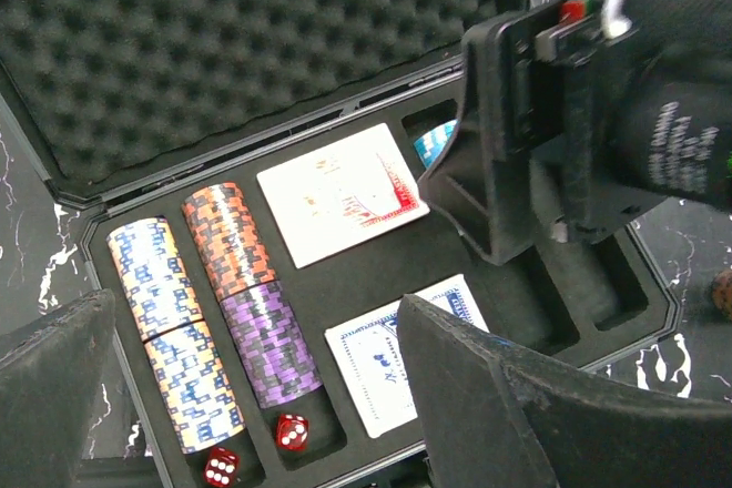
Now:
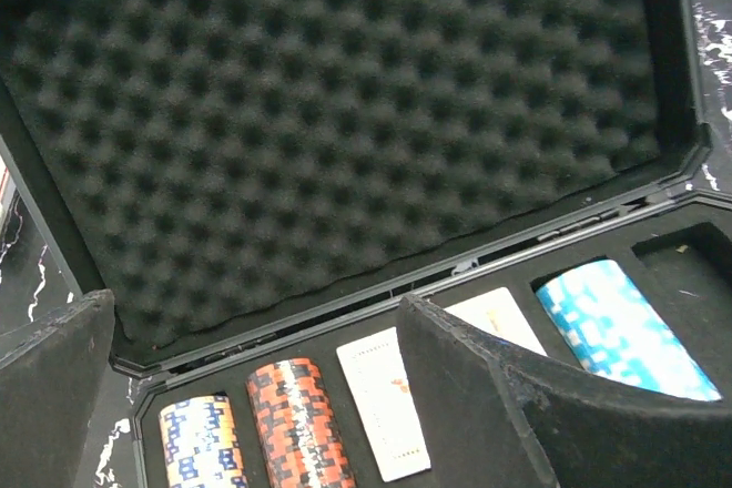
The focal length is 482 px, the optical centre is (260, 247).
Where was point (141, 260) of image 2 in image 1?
[72, 99]
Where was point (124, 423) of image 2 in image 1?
[59, 255]
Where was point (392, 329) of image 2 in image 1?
[300, 157]
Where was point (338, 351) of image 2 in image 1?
[258, 176]
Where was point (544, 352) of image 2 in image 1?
[408, 170]
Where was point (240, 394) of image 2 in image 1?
[176, 215]
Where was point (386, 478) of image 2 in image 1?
[298, 266]
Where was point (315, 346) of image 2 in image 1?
[238, 173]
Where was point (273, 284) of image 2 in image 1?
[197, 122]
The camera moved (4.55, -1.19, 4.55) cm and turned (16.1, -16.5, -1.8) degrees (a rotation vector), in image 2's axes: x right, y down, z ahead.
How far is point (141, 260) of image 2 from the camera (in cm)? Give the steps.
In image 1: (72, 99)
Lens distortion: small
Without the rotation = (72, 99) rotated by (-16.1, 16.5, 1.8) degrees = (227, 241)
Parallax in x = 227 − 141 = 86 px
Pixels from centre = 227 − 260 = -33 px
Depth = (focal length × move right − pixels from centre × move ahead) / parallax = (482 × 4.55 − (-33) × 4.55) / 86 = (2193.1 − (-150.15)) / 86 = 2343.25 / 86 = 27.2 cm
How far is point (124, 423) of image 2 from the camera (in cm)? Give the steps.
In image 1: (59, 255)
Lens distortion: small
Without the rotation = (59, 255) rotated by (-16.1, 16.5, 1.8) degrees = (202, 386)
Parallax in x = 202 − 124 = 78 px
Pixels from centre = 202 − 260 = -58 px
Depth = (focal length × move right − pixels from centre × move ahead) / parallax = (482 × 4.55 − (-58) × 4.55) / 78 = (2193.1 − (-263.9)) / 78 = 2457 / 78 = 31.5 cm
